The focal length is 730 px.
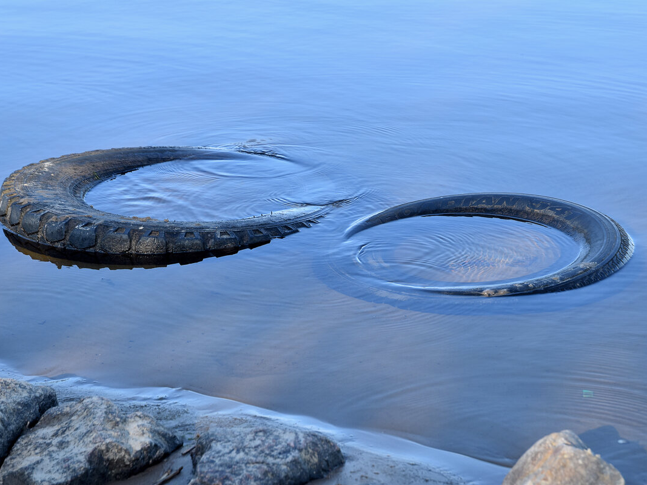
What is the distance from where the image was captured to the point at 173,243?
5.30m

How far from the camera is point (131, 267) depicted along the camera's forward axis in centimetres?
522

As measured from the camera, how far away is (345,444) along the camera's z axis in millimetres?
3215

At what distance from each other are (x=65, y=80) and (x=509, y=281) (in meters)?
7.51

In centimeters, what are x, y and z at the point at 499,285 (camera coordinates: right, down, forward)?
(114, 28, 471)

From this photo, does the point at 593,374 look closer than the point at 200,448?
No

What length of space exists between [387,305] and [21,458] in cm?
234

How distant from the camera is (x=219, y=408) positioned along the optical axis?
138 inches

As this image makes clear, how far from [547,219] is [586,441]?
279 cm

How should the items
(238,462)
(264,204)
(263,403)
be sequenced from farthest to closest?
(264,204)
(263,403)
(238,462)

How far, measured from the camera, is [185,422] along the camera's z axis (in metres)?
3.33

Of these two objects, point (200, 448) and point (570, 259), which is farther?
point (570, 259)

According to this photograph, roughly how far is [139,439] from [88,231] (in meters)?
2.72

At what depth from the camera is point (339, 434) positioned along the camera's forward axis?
3.32m

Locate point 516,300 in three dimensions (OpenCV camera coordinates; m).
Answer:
(1.21, 0.36, 4.55)

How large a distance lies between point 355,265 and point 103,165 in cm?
301

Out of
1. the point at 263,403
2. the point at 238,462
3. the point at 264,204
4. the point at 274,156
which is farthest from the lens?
the point at 274,156

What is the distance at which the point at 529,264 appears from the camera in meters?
5.13

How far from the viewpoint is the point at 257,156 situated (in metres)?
7.27

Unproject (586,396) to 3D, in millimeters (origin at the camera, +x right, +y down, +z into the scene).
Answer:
(1312, 771, 3633)

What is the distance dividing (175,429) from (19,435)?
655 millimetres

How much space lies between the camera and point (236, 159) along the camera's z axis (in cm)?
721

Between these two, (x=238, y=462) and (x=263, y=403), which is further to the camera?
(x=263, y=403)
